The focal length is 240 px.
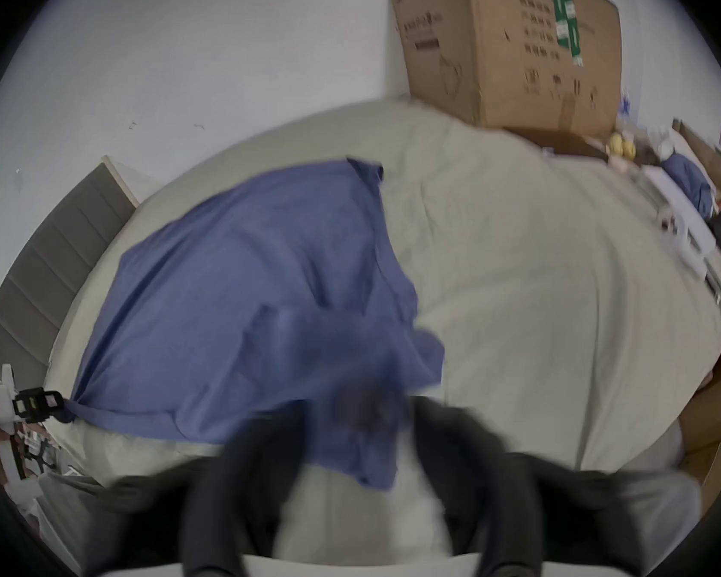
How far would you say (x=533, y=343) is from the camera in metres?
0.162

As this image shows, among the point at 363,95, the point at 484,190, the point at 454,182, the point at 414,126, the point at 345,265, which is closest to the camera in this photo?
the point at 345,265

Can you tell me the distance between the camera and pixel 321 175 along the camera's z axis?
0.356 m

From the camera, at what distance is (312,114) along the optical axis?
2.787ft

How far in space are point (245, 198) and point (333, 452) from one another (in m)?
0.384

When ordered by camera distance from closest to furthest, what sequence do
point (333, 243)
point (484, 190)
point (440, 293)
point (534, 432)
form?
point (534, 432), point (440, 293), point (333, 243), point (484, 190)

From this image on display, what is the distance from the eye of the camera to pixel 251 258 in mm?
294

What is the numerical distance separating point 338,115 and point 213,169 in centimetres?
44.3

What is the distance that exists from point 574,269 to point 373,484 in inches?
10.62

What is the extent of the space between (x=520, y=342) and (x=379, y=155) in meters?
0.375

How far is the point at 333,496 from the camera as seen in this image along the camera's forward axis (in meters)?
0.128

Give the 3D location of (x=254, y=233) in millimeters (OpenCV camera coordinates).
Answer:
(-150, -79, 319)

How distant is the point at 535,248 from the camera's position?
0.214m

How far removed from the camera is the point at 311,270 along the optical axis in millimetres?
244

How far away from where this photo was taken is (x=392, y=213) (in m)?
0.284

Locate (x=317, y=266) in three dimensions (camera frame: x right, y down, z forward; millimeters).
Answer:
(-44, -23, 246)

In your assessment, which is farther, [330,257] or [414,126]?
[414,126]

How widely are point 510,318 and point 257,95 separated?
1145mm

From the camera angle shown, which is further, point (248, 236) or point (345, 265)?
point (248, 236)

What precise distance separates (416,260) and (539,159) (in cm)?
35.1

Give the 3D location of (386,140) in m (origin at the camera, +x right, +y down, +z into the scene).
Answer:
(0.052, -0.303, 0.439)

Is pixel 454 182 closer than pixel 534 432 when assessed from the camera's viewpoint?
No

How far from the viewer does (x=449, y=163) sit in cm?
34.0
